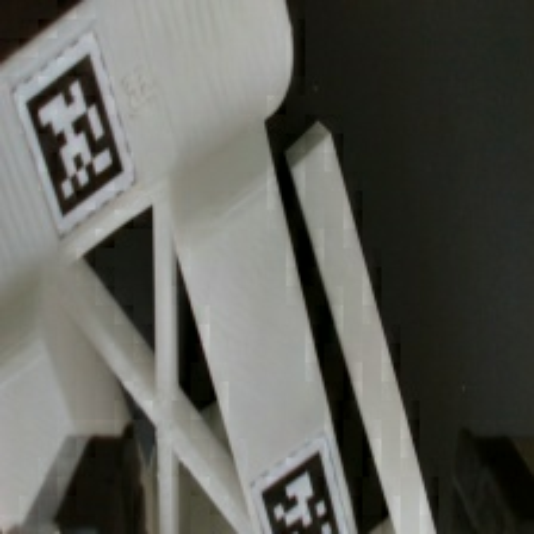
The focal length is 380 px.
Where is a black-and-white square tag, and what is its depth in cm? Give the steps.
Pixel: (67, 113)
Edges: (33, 147), (116, 120)
Span in the image = √((116 - 33)² + (147 - 120)²) = 87 px
Actual span ≈ 2.3 cm
Depth = focal length × actual span / span in the image = 380 × 2.3 / 87 = 10.0 cm
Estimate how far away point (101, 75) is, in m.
0.103
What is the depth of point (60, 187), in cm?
10.6
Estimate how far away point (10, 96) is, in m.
0.102
